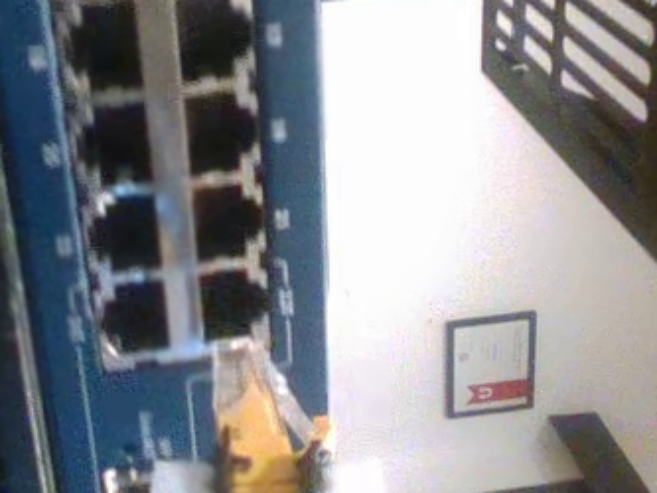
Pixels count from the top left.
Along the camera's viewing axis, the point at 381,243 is 280 centimetres out.
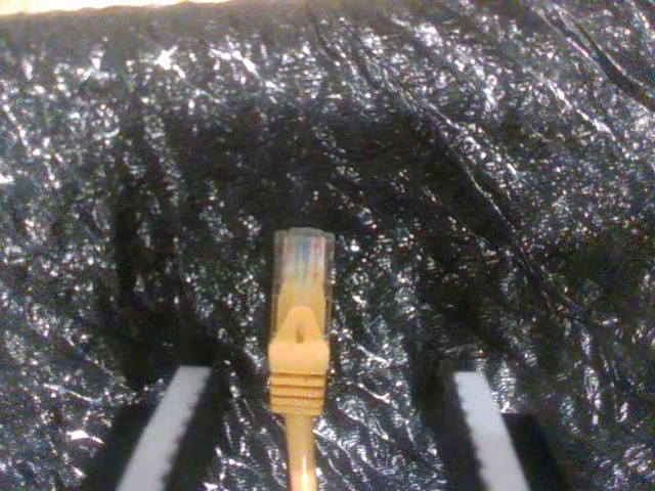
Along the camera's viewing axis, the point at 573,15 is 13 centimetres out.
